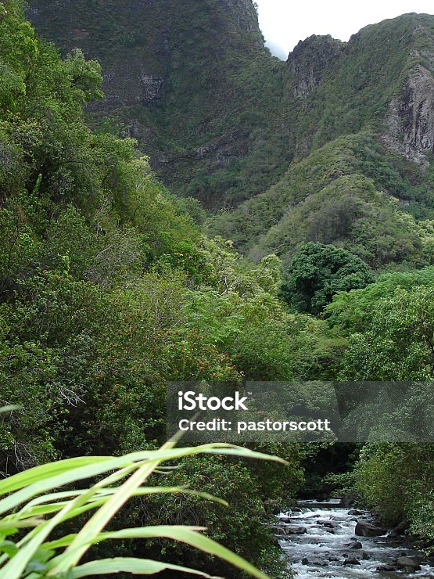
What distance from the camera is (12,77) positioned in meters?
15.1

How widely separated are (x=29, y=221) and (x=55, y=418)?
582 cm

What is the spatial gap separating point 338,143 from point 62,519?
2439 inches

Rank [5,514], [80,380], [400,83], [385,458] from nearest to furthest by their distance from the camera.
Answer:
[5,514]
[80,380]
[385,458]
[400,83]

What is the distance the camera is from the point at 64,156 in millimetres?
16411

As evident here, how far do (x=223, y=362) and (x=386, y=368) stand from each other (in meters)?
3.83

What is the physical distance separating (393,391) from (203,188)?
6121cm

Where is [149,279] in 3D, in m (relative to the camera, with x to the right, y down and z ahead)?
(-1.48, -0.22, 13.81)

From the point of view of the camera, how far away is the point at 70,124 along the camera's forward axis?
18.0m

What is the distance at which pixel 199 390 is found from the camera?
36.8 ft

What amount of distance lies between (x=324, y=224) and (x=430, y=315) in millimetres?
31231

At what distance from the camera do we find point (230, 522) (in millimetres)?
9153

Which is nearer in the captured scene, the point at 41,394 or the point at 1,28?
the point at 41,394

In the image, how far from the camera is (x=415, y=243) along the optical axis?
4060 cm

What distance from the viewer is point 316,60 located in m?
78.6

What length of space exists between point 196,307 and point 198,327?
0.97m

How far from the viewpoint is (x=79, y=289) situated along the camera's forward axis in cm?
1066

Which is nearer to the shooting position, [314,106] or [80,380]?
[80,380]

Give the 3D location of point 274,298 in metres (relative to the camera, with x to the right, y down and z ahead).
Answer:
(2.13, 0.33, 23.73)

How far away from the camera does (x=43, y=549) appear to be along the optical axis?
100 centimetres

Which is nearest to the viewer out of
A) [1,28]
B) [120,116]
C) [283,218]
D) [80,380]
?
[80,380]

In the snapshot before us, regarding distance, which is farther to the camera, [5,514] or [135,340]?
[135,340]

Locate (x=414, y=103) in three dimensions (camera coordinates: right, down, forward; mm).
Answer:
(19404, -18330, 62772)
